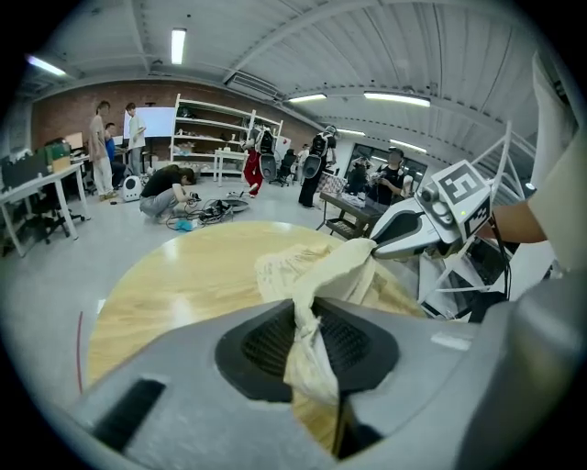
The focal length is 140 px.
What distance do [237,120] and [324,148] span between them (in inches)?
121.22

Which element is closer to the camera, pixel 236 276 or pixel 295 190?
pixel 236 276

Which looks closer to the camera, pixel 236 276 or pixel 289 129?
pixel 236 276

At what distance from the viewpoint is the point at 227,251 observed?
26.4cm

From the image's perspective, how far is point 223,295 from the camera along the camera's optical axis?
0.183 metres

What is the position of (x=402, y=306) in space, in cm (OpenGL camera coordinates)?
(22.2, -16.1, -23.3)

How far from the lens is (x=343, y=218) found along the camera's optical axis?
184.0 cm

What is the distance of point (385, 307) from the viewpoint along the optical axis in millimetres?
224

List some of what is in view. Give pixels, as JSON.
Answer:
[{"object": "cloth", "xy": [321, 272]}]

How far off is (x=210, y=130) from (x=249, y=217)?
10.468 feet

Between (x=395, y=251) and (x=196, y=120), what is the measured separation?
13.979ft

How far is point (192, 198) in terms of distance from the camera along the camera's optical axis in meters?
1.498

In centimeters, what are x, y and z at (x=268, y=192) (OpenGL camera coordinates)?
(-74.0, 95.5, -325.8)

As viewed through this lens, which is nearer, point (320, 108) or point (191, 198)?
point (191, 198)

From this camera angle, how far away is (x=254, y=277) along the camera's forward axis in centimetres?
22.8

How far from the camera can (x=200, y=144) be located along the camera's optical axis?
2849mm

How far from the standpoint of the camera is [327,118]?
451.4 cm

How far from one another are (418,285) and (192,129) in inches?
225.59
